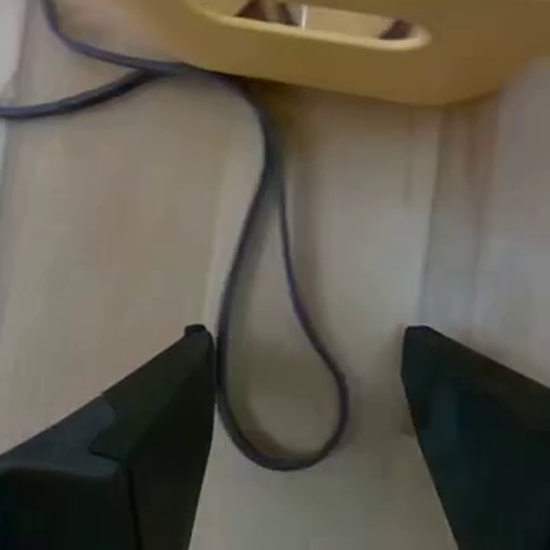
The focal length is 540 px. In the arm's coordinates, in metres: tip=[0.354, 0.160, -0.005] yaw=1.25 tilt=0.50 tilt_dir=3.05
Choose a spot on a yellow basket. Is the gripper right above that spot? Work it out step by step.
Yellow basket: at (494, 2)
Where the gripper would land: (313, 348)
Gap right in the picture ~ 0.022 m
Gap up in the picture ~ 0.039 m
Picture right, in the arm's axes = (cos(yaw), sin(yaw)) = (cos(1.25), sin(1.25)) = (0.315, 0.949)
Picture up, in the arm's axes = (-sin(yaw), cos(yaw)) = (-0.949, 0.315)
Move = gap right * picture right + gap up * picture up = 0.022 * (0.315, 0.949) + 0.039 * (-0.949, 0.315) = (-0.030, 0.033) m
Target = tip + move = (0.354, 0.160) + (-0.030, 0.033) = (0.324, 0.193) m
Distance to move = sqrt((-0.030)**2 + 0.033**2) = 0.045 m
Lined up (within 0.02 m)? 0.045 >= 0.02, so no
